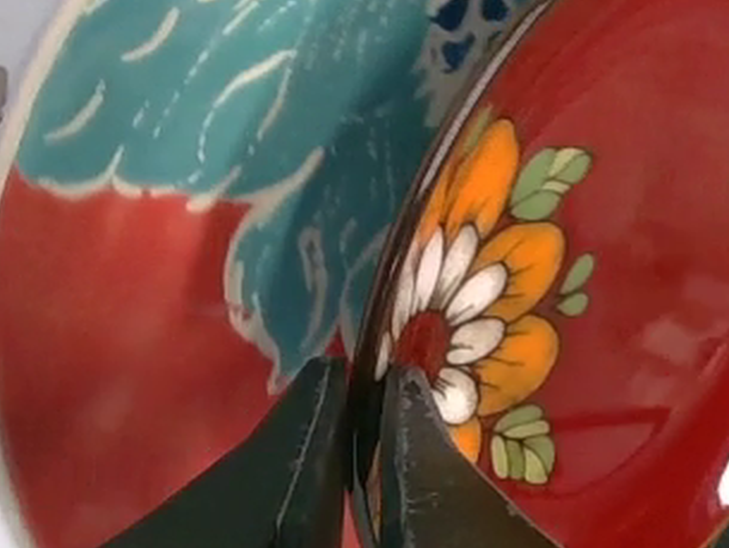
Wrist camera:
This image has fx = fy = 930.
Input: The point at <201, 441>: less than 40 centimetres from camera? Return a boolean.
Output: True
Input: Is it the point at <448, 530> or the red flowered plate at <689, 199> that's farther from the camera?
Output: The red flowered plate at <689, 199>.
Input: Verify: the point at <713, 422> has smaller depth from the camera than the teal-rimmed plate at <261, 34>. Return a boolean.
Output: False
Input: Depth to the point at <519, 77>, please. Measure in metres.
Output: 0.15 metres.
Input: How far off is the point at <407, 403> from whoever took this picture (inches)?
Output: 5 inches.
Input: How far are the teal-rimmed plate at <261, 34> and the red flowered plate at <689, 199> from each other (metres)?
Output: 0.10 metres.
